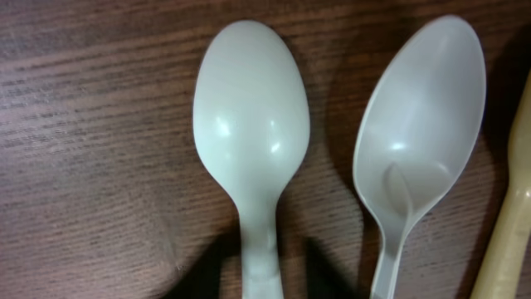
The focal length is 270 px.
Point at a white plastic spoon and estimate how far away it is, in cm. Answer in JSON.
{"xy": [251, 124], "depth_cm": 7.5}
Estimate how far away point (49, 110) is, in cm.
8.0
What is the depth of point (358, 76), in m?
0.085
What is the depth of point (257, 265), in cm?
9.3
